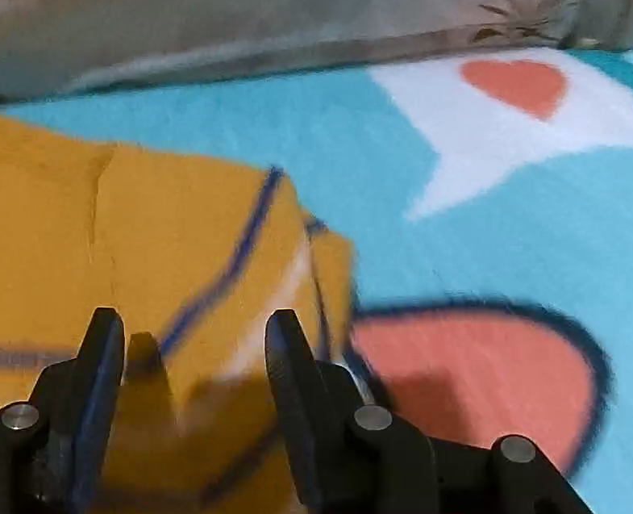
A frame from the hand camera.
**Depth reading at the garment at pixel <7, 251>? Give it in millimetres. Don't use digits.**
one hundred fifty-three millimetres

**Straight-line distance, the garment at pixel <7, 251> to the spot at pixel <316, 99>? Give it in millimetres. Don't use digits.**
one hundred fifty-six millimetres

**Estimate the distance between the camera and the spot at pixel <210, 415>. Give it in millimetres. Don't use digits.**
one hundred thirty-three millimetres

**What's the depth of the spot at pixel <187, 365> in this frame? Give it in millimetres. Don't use digits.**
one hundred thirty-eight millimetres

**Report the depth value at the spot at pixel <315, 390>. Give it in millimetres. Don't use digits.**
ninety-one millimetres

